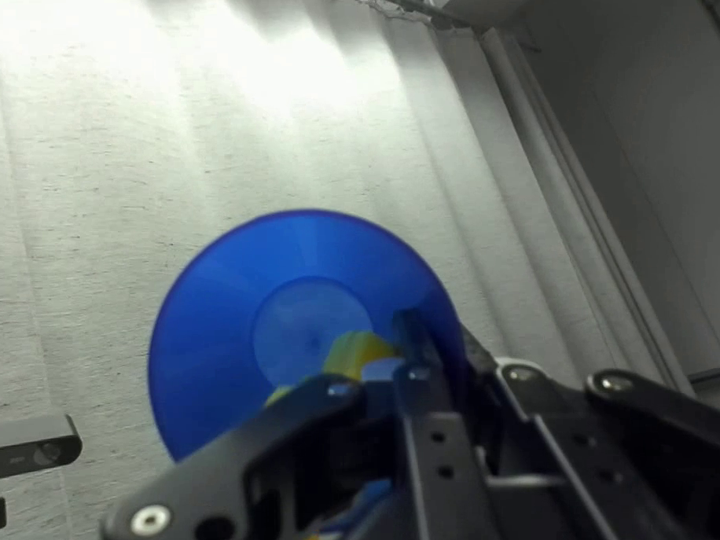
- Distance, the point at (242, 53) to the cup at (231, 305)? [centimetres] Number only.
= 166.1
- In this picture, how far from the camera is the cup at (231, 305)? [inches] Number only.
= 6.6
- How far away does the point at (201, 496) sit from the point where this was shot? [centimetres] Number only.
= 8.8
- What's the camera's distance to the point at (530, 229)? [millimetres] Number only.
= 2251
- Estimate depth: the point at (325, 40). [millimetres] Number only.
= 1885
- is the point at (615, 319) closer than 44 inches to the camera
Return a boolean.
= False
